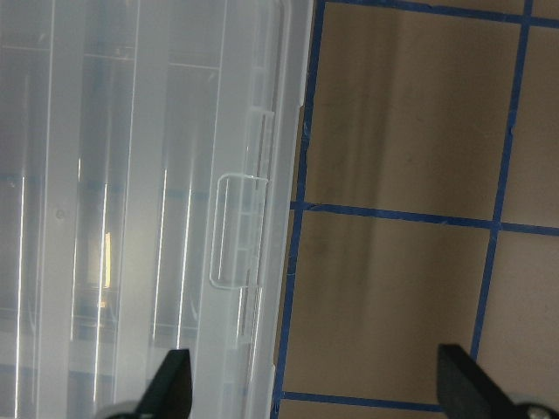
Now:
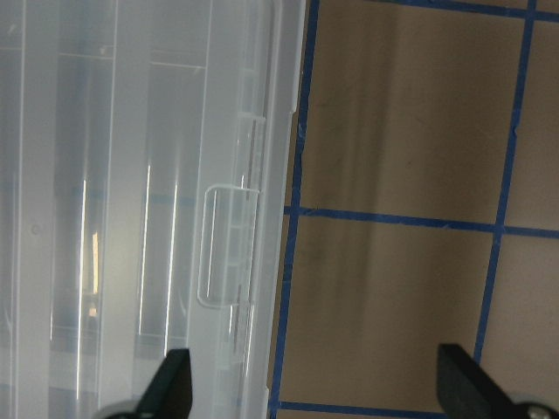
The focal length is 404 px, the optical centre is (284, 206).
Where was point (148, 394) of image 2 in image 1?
on the gripper
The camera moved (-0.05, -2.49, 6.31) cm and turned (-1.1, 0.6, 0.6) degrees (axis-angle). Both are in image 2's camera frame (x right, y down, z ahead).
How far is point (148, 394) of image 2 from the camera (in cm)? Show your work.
Match in image 1: it moves with the camera, so can't triangulate
Estimated depth ≈ 11.4 cm
